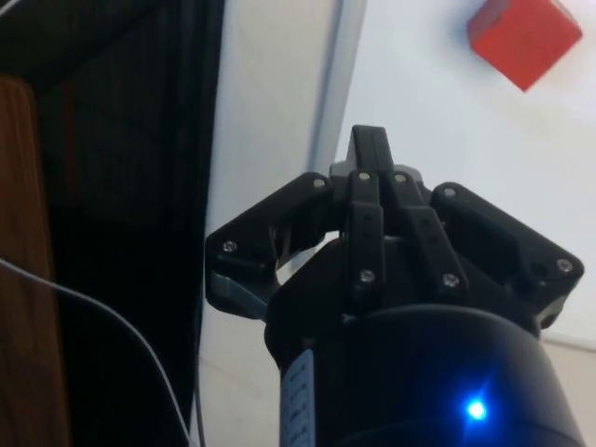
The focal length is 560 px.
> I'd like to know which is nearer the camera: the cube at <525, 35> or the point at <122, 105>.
the cube at <525, 35>
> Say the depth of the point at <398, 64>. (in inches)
Depth: 17.2in.
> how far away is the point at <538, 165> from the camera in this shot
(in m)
Estimated at 0.467m.
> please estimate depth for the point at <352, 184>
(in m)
It's about 0.177m away.
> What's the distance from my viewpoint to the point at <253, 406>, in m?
The point at <253, 406> sits about 0.762m away.
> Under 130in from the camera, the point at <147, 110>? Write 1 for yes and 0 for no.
1
